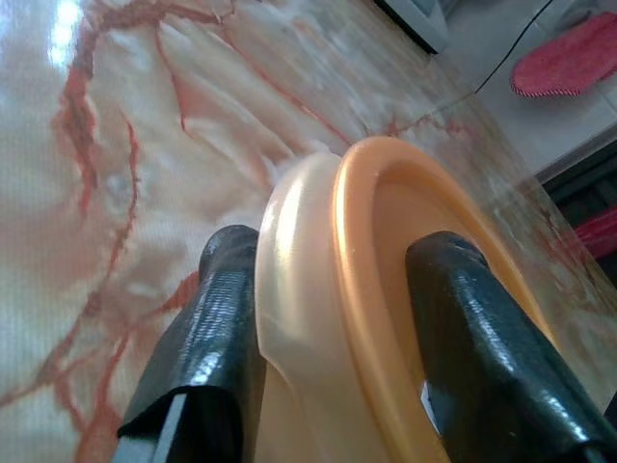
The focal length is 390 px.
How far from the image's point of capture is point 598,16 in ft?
2.41

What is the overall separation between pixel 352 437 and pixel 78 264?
91 millimetres

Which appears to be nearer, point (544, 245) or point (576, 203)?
point (544, 245)

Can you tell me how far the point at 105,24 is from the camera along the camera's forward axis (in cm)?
17.3

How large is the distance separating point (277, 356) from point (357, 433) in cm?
1.8

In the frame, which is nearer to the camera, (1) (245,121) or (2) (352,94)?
(1) (245,121)

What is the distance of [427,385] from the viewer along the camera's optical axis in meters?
0.08

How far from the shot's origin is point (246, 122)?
0.20m

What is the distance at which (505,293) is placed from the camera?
69mm

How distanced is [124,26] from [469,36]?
3.032 ft

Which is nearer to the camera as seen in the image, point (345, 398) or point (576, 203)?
point (345, 398)

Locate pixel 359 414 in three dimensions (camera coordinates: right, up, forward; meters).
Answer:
(0.007, -0.030, 0.063)

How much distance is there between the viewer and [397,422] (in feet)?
0.20

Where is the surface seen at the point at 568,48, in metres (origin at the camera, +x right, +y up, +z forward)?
(0.495, 0.354, 0.757)

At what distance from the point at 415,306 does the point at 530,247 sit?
1.339 ft

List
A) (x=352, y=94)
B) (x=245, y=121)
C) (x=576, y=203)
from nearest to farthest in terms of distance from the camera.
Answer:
1. (x=245, y=121)
2. (x=352, y=94)
3. (x=576, y=203)

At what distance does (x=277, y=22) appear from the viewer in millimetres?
303

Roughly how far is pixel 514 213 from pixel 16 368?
0.49m

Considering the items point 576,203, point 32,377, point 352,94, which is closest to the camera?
point 32,377

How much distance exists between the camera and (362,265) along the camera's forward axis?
0.07 metres

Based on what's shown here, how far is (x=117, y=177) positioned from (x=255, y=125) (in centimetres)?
9.0

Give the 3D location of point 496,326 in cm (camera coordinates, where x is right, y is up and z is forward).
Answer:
(2.9, -1.5, 6.1)

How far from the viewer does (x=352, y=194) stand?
85 millimetres
